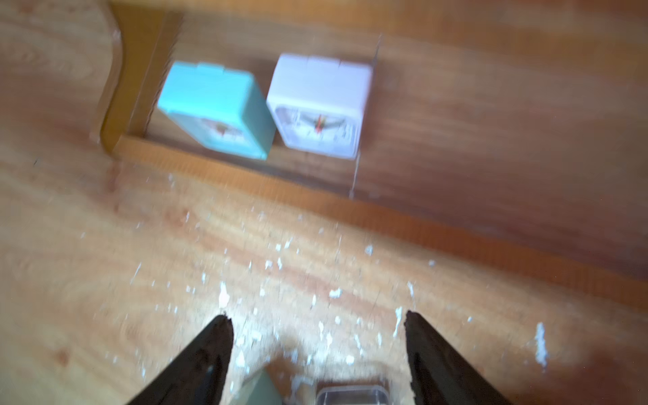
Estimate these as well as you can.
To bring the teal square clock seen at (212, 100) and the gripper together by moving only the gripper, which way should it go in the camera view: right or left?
Left.
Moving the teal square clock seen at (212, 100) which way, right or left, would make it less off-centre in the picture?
Right.
